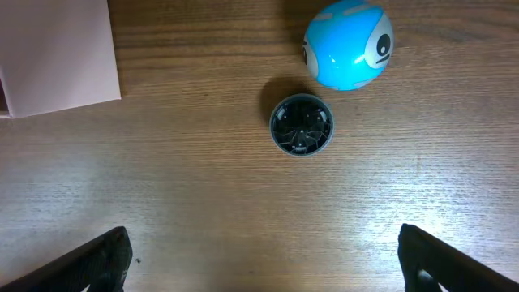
[request] Is the target, the black disc, left or right of where the fingers are?
[reply] right
[request] Up or down in my own frame, to aim at the blue ball?
[reply] up
[request] Would you say the blue ball is left or right of the gripper?
[reply] right
[request] Robot self-check: advance 6 in in gripper direction; still short of the blue ball?
[reply] no
